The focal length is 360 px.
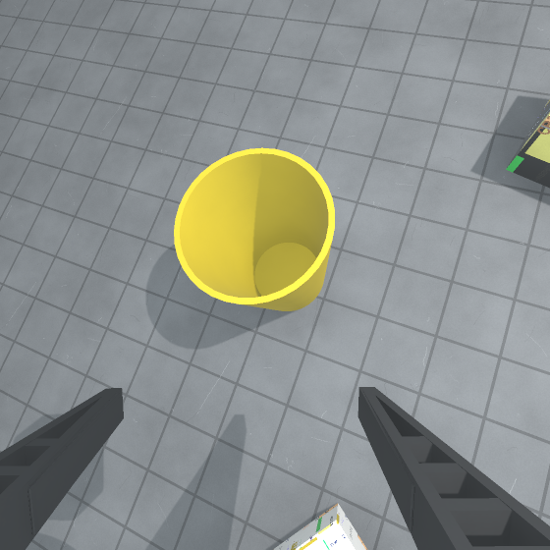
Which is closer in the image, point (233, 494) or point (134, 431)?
point (233, 494)

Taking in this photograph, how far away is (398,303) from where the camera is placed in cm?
24.8

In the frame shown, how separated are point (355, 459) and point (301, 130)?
0.25m

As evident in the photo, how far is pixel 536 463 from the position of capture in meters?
0.21

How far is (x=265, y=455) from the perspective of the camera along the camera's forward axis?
0.793ft

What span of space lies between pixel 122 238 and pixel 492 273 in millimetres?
286

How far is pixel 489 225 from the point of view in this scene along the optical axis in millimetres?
248

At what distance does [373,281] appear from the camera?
0.26 metres

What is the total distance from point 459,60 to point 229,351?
289 millimetres

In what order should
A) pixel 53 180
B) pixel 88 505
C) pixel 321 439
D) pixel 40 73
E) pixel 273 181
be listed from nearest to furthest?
pixel 273 181 → pixel 321 439 → pixel 88 505 → pixel 53 180 → pixel 40 73

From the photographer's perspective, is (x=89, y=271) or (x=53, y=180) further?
(x=53, y=180)

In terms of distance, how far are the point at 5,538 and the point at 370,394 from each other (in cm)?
9.1

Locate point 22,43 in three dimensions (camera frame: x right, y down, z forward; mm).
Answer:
(-278, -254, 393)

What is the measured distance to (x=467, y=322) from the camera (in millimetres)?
236

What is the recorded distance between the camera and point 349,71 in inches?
11.85

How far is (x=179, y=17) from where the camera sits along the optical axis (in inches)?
13.99

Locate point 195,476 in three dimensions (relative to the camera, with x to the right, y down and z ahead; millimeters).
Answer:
(-55, 140, 247)
